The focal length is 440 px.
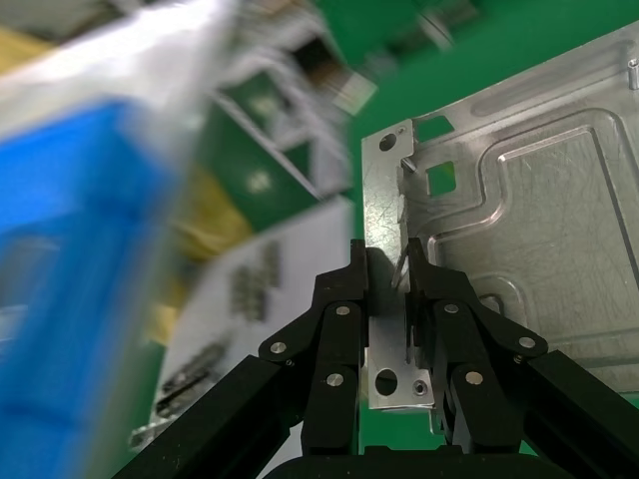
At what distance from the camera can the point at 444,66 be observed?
2.093 ft

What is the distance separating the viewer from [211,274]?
726 mm

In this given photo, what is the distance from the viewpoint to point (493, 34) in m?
0.620

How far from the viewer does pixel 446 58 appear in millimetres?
645

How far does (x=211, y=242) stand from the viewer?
738 millimetres

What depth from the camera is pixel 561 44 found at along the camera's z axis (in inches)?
21.15

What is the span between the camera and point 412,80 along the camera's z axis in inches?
26.01

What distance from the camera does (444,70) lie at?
2.074 feet

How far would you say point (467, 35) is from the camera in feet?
2.128
